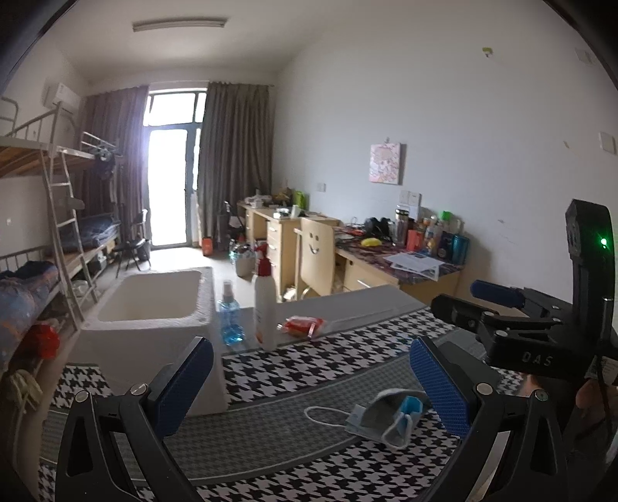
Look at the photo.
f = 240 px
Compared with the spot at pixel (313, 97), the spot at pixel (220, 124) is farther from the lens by 77 centimeters.
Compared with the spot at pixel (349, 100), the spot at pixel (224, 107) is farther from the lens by 118 centimeters.
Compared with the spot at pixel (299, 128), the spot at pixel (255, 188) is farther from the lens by 100 centimeters.
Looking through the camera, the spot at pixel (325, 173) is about 224 centimeters away.
